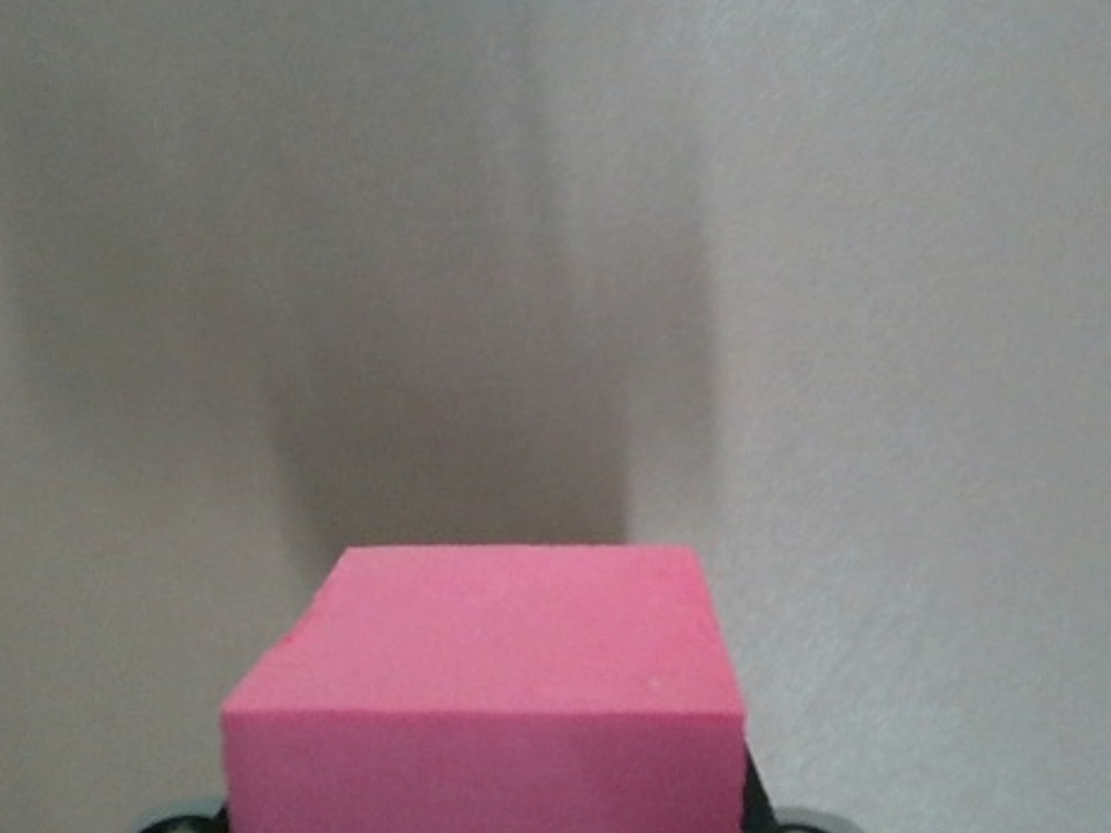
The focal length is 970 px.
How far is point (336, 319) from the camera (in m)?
0.204
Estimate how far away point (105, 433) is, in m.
0.210
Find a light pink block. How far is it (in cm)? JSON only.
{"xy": [488, 747], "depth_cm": 10.7}
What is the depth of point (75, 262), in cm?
20.5
